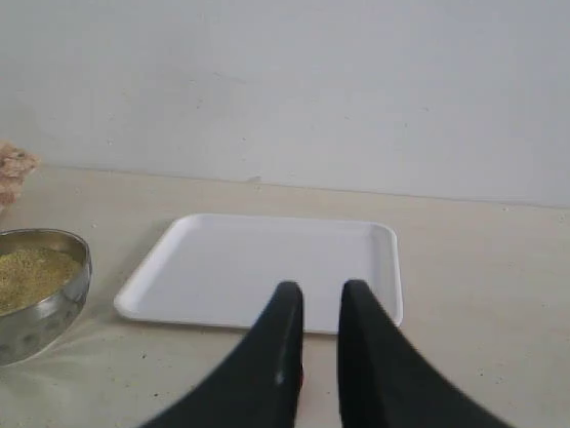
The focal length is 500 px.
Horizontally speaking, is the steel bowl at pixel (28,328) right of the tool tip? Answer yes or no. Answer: no
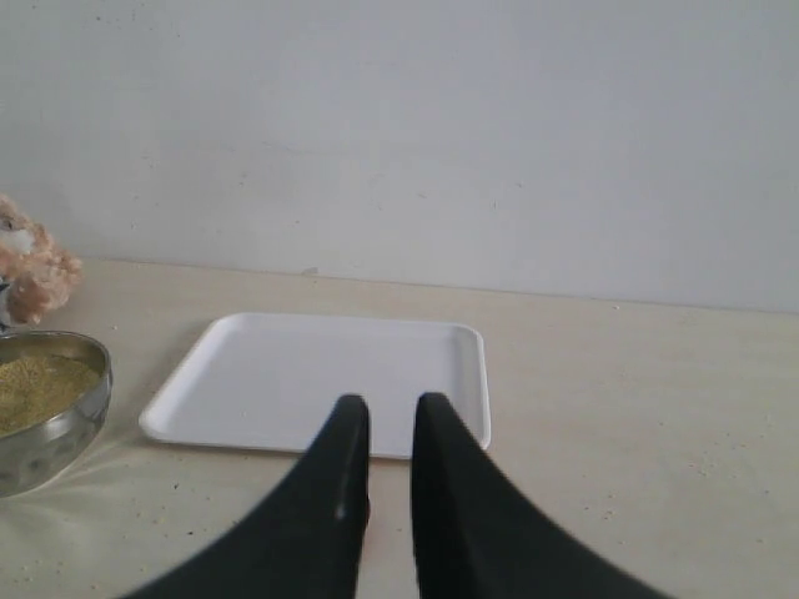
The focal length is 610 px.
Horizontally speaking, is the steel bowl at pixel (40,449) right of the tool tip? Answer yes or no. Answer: no
